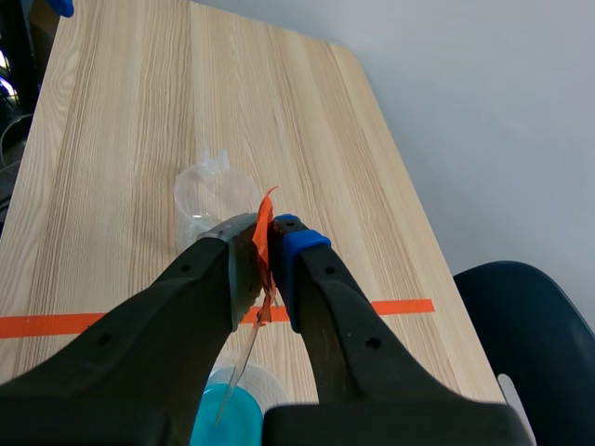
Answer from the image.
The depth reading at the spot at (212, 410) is three hundred forty-eight millimetres.
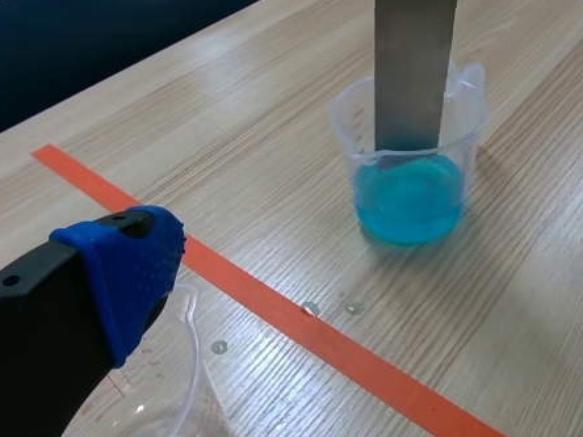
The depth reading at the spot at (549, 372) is two hundred fifty-nine millimetres.
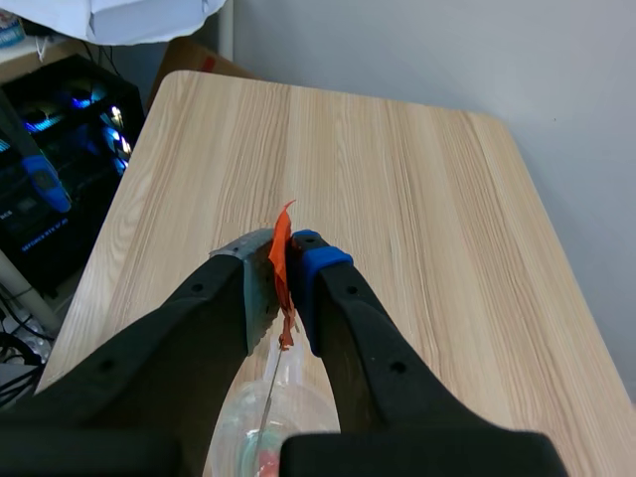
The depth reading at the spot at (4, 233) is nine hundred ninety-six millimetres.
